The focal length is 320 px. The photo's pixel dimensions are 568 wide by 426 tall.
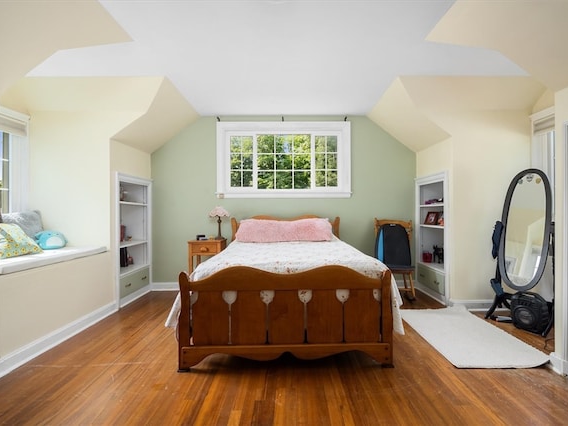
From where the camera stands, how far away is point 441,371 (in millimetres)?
2158

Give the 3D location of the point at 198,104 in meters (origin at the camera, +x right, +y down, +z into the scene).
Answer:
(-1.09, -1.38, 4.07)

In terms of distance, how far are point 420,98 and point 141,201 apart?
12.4ft

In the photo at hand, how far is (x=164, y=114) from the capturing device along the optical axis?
151 inches

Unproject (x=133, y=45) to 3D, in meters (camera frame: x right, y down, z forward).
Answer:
(-1.23, -1.37, 2.63)

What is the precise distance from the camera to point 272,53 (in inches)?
108

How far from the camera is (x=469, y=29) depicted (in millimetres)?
2086

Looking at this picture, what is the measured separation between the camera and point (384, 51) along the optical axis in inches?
107

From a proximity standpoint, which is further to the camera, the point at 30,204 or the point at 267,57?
the point at 30,204

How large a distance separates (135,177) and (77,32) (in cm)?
205

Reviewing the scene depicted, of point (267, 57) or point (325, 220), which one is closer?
point (267, 57)

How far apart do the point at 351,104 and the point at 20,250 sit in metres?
3.80

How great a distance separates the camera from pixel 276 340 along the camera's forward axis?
2188mm

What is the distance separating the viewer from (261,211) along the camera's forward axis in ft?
14.9

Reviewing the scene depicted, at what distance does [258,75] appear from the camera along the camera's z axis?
3183 mm

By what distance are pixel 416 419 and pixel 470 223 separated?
8.46 feet

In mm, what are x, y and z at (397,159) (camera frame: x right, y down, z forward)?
(1631, -768, 4518)

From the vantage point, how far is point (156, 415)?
1.73 m

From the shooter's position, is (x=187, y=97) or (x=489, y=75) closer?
(x=489, y=75)

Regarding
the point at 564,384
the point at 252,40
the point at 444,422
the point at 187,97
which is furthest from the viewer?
the point at 187,97

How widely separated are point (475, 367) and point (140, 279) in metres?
3.83

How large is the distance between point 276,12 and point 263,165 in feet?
8.35

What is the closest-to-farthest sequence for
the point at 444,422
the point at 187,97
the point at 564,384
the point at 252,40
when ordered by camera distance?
1. the point at 444,422
2. the point at 564,384
3. the point at 252,40
4. the point at 187,97
